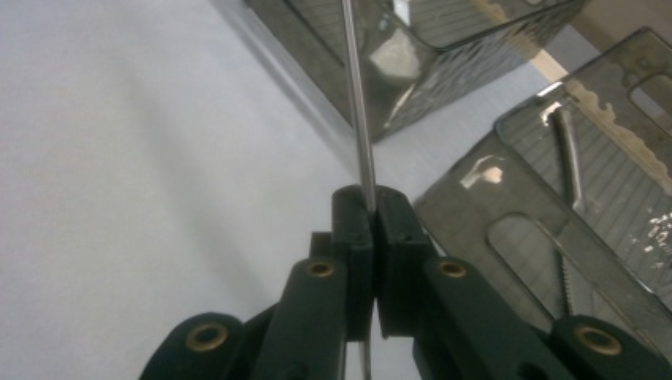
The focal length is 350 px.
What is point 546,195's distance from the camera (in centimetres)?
13.6

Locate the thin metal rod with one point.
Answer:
(355,102)

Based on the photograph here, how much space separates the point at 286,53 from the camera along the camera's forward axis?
23.5 cm

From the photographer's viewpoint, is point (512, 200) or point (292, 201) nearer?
point (512, 200)

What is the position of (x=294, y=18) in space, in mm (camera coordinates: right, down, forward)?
(-26, -107, 212)

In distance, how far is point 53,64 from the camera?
0.18 m

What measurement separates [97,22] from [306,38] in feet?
0.40

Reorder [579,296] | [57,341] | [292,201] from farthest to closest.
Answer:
[292,201] → [579,296] → [57,341]

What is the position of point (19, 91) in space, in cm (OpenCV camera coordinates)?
(-15.1, -4.8, 16.4)

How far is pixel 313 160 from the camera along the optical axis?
0.657 feet

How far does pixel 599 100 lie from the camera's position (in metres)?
0.32

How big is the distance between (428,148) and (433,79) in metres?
0.06

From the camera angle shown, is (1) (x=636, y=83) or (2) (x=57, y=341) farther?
(1) (x=636, y=83)

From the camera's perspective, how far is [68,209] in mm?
147

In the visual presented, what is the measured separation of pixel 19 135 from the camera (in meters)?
0.15

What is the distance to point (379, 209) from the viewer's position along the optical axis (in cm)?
8.7

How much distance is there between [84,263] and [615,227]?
1.120 ft
